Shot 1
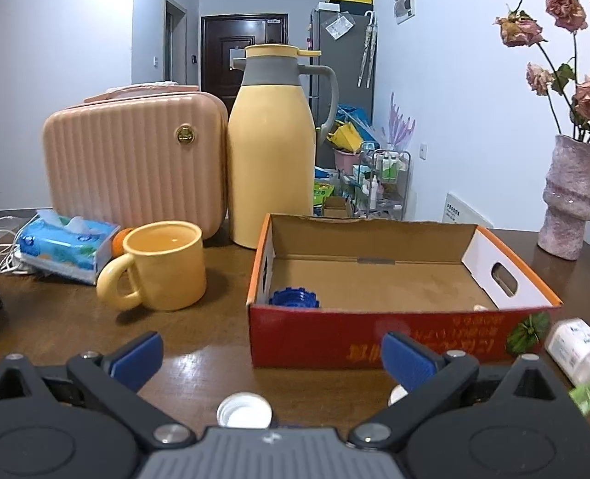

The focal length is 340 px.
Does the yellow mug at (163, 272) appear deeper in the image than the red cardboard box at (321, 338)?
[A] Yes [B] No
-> A
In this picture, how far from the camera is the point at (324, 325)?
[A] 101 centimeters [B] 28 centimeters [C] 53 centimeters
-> B
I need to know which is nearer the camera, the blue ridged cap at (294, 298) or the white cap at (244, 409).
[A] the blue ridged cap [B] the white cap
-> B
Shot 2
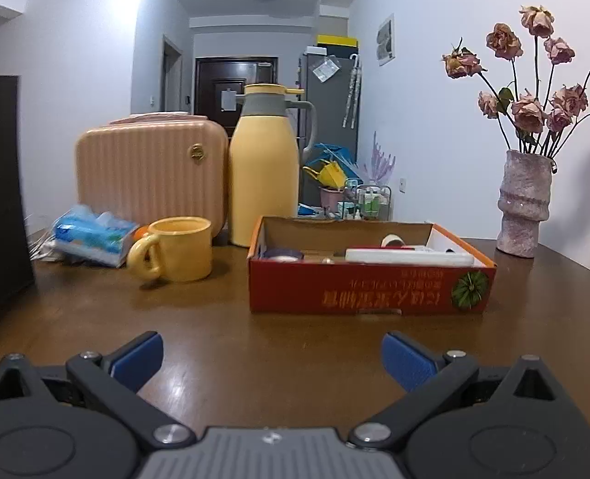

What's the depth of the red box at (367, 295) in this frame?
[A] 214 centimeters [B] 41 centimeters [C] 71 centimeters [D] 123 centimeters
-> B
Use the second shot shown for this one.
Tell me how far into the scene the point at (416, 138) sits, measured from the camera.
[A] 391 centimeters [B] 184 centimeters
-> B
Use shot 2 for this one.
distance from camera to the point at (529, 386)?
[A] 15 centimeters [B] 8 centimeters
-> B
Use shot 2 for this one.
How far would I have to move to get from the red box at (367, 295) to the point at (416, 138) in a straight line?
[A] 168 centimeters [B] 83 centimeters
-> A
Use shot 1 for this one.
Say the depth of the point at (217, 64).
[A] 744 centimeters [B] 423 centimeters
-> B
